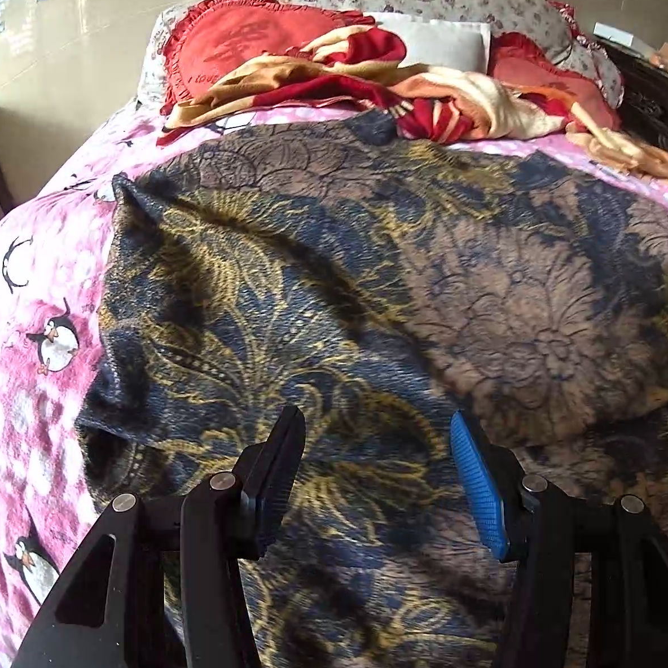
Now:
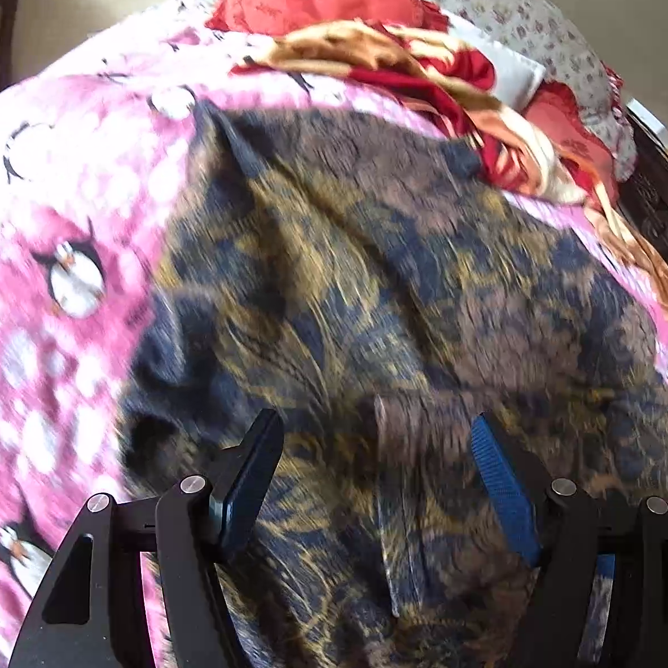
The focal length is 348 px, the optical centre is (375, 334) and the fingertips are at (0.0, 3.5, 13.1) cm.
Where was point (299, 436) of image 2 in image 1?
[216, 430]
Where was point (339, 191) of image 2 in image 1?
[238, 201]
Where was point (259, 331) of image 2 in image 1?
[179, 343]
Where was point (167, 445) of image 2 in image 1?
[123, 459]
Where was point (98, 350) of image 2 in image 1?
[74, 393]
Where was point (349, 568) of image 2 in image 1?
[296, 570]
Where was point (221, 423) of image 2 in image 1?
[149, 429]
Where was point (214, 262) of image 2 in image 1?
[134, 297]
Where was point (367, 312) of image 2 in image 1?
[278, 297]
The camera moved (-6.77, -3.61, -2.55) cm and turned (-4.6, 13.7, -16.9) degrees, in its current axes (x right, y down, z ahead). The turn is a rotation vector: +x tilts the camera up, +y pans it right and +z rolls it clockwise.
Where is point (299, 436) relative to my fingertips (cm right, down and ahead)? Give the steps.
Same point in image 1: (216, 430)
Lens distortion: too large to triangulate
Estimated depth ≈ 13.9 cm
Right of the camera ≈ -3.2 cm
Down from the camera ≈ 4.3 cm
Offset = (right, down, depth) - fingertips = (-3.2, 4.3, 13.9) - (0.0, 3.5, 13.1) = (-3.2, 0.8, 0.8) cm
Between the fingers? maybe
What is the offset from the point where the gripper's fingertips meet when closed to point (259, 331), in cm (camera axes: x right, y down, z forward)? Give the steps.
Same point in image 1: (179, 343)
Lens distortion: too large to triangulate
Estimated depth ≈ 14.1 cm
Right of the camera ≈ -4.9 cm
Down from the camera ≈ -0.1 cm
Offset = (right, down, depth) - fingertips = (-4.9, -0.1, 14.1) - (0.0, 3.5, 13.1) = (-4.9, -3.6, 1.0) cm
Between the fingers? no
